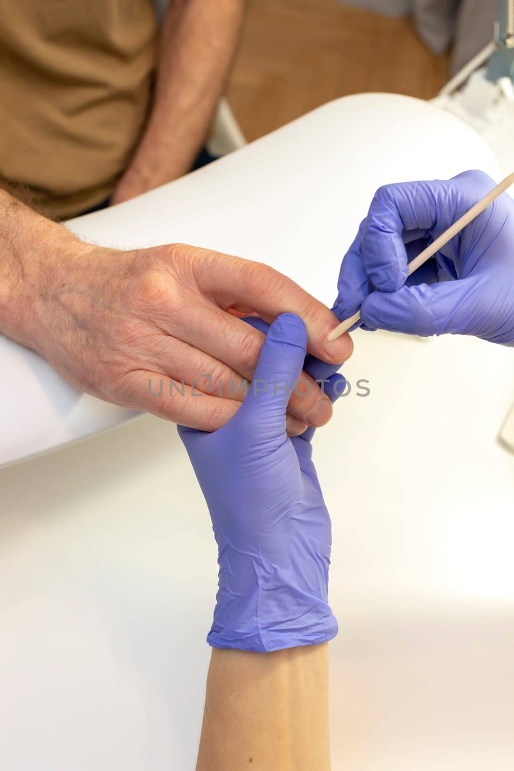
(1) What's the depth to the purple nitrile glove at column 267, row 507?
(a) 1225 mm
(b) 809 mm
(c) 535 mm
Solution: c
